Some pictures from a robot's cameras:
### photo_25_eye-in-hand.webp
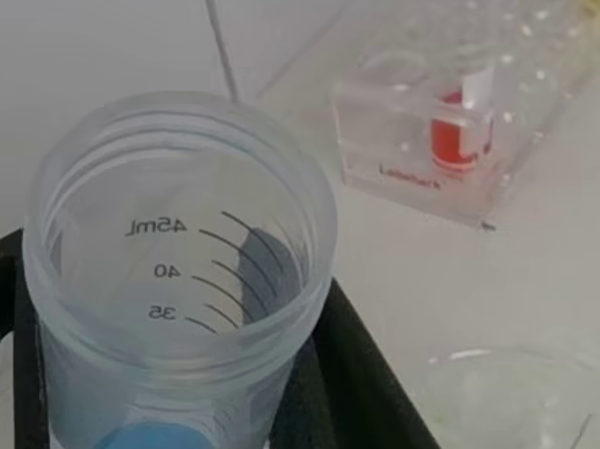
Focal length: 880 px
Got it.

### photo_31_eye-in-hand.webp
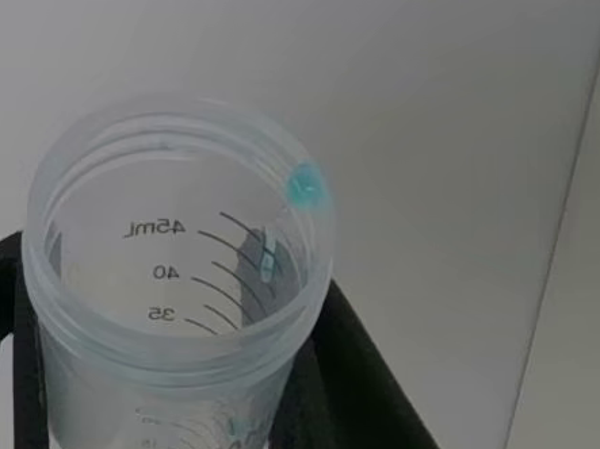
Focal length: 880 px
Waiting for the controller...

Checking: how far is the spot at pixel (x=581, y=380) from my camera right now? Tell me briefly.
Close to 15.3 in.

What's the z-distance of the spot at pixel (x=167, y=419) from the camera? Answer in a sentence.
It's roughly 3.9 in from the lens.

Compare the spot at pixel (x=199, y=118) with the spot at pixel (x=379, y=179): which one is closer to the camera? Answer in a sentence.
The spot at pixel (x=199, y=118) is the nearer one.

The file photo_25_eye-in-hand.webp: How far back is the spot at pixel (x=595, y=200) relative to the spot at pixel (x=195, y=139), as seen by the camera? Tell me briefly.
Looks like 16.1 in.

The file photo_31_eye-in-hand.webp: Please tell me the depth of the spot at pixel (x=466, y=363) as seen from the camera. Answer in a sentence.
The camera is 15.1 in from the spot at pixel (x=466, y=363).

